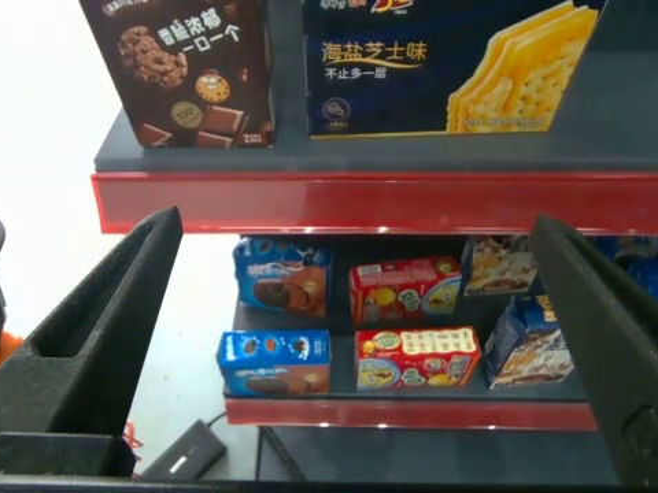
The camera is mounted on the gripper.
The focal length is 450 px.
Looking through the camera, the cracker box at (450, 67) is about 254 mm away.
Looking through the camera, the cookie box at (185, 69) is about 241 mm away.
Looking through the camera, the point at (30, 388) is about 73 mm away.
